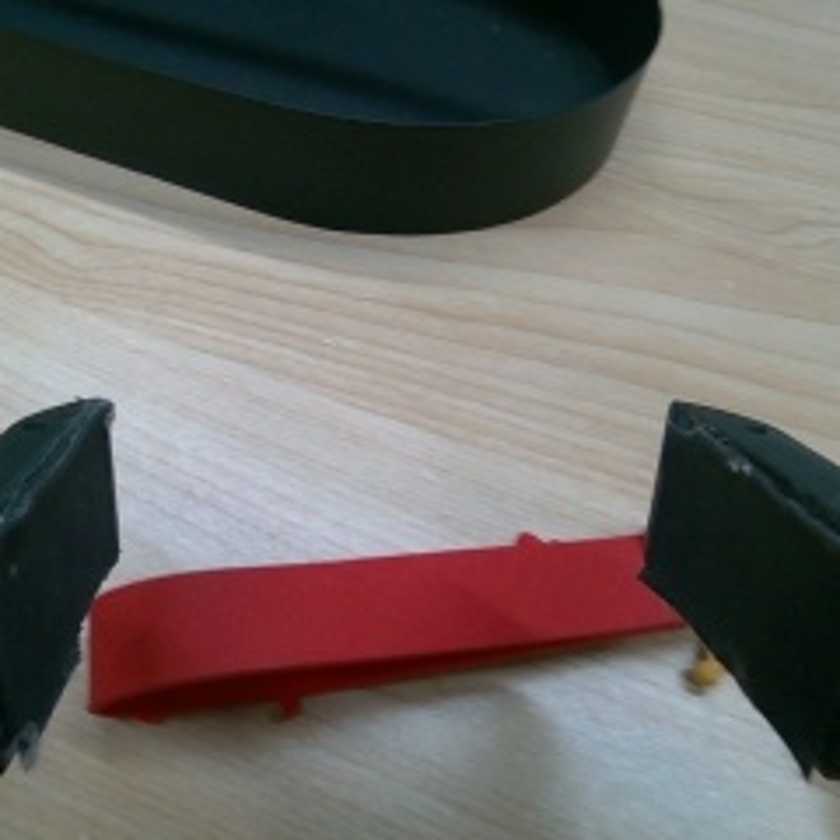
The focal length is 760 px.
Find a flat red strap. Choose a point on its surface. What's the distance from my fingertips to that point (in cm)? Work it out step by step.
Where the fingertips would meet: pixel (380, 464), depth ≈ 11.2 cm
Flat red strap: pixel (386, 621), depth ≈ 11.2 cm
Ahead = object depth - fingertip depth = 11.2 - 11.2 = 0.0 cm
Right of the fingertips ≈ 0.1 cm
Down from the fingertips ≈ 2.3 cm
Total distance = √(ahead² + right² + down²) = √(0.0² + 0.1² + 2.3²) = 2.3 cm
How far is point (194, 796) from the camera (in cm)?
10.8
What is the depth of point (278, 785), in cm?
11.0
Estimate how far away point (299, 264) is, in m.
0.178
